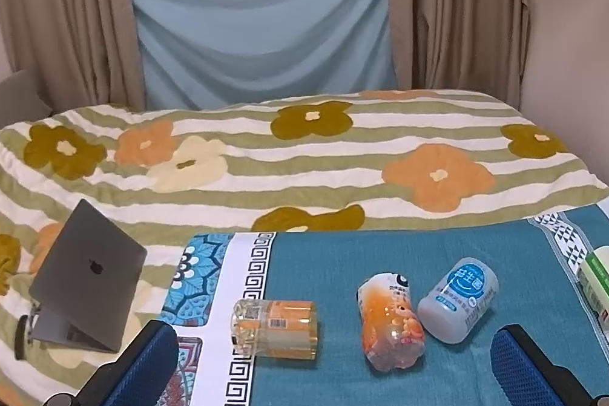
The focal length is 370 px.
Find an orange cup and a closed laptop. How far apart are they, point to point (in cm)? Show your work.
Orange cup: at (391, 330), depth ~ 32.1 cm
Closed laptop: at (89, 278), depth ~ 60.4 cm
Offset across the image ~ 53.1 cm
Depth offset = 60.4 - 32.1 = 28.3 cm
Distance = sqrt(offset across the image**2 + depth offset**2) = sqrt(53.1**2 + 28.3**2) = 60.2 cm
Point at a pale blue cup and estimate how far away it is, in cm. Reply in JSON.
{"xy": [459, 301], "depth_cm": 33.6}
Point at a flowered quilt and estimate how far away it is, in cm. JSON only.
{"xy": [279, 163], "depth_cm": 99.1}
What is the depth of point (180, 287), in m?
0.442
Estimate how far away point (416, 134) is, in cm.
107.3
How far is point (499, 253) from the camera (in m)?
0.463
